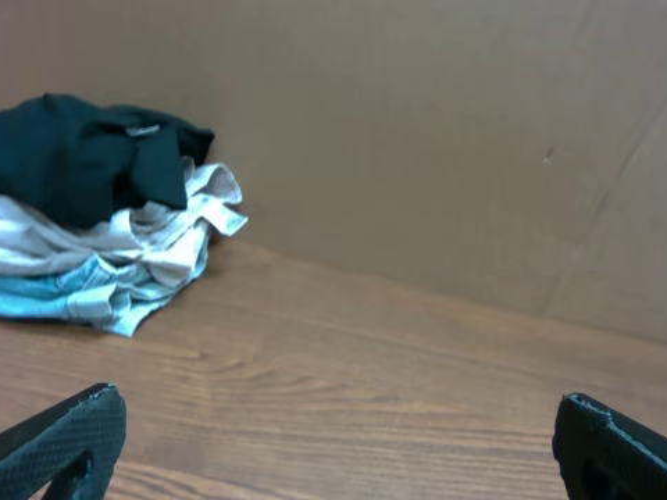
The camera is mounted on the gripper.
Query: Find the distance between point (61, 309) and the camera. Answer in centimeters.
Result: 36.7
Query: Determine whether point (288, 440) or point (211, 138) is closer to the camera.
Result: point (288, 440)
Query: What's the distance between point (211, 138) and point (288, 440)? Answer in centimeters.
Result: 36.9
